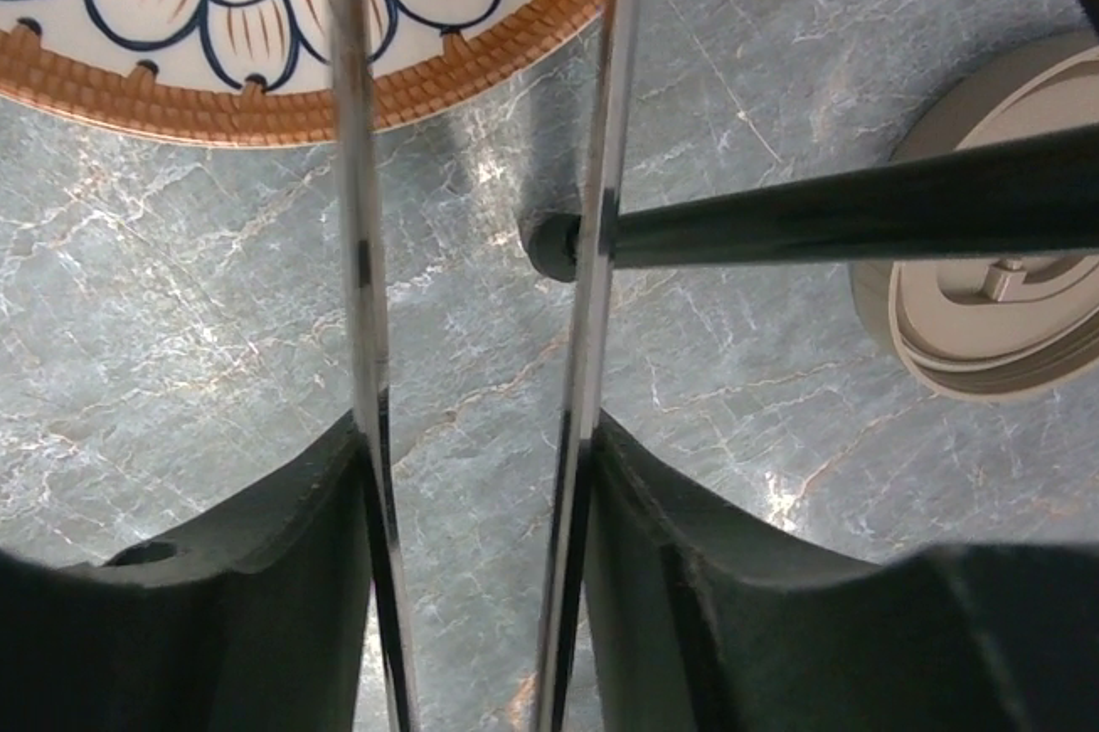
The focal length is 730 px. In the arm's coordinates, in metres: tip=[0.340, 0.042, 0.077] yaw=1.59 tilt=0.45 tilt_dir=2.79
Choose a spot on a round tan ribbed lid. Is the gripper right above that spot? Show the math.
Round tan ribbed lid: pixel (995, 327)
Where the gripper would land: (437, 280)
Offset right in the picture ≈ 0.190 m
Offset up in the picture ≈ -0.028 m
Picture right, in the arm's axes = (cos(yaw), sin(yaw)) = (cos(1.59), sin(1.59)) = (-0.019, 1.000)
Picture up, in the arm's axes = (-sin(yaw), cos(yaw)) = (-1.000, -0.019)
Move = offset right × picture right + offset up × picture up = 0.190 × (-0.019, 1.000) + (-0.028) × (-1.000, -0.019) = (0.024, 0.191) m
New position = tip + move = (0.340, 0.042) + (0.024, 0.191) = (0.364, 0.233) m
Length of the move = √(0.024² + 0.191²) = 0.193 m
Lined up (within 0.02 m)? 0.193 ≥ 0.02, so no
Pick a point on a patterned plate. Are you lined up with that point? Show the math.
Patterned plate: pixel (143, 26)
Where the gripper would land: (437, 280)
Offset right in the picture ≈ -0.061 m
Offset up in the picture ≈ 0.071 m
Picture right, in the arm's axes = (cos(yaw), sin(yaw)) = (cos(1.59), sin(1.59)) = (-0.019, 1.000)
Picture up, in the arm's axes = (-sin(yaw), cos(yaw)) = (-1.000, -0.019)
Move = offset right × picture right + offset up × picture up = -0.061 × (-0.019, 1.000) + 0.071 × (-1.000, -0.019) = (-0.070, -0.062) m
New position = tip + move = (0.340, 0.042) + (-0.070, -0.062) = (0.270, -0.020) m
Length of the move = √((-0.070)² + (-0.062)²) = 0.094 m
Lined up (within 0.02 m)? 0.094 ≥ 0.02, so no
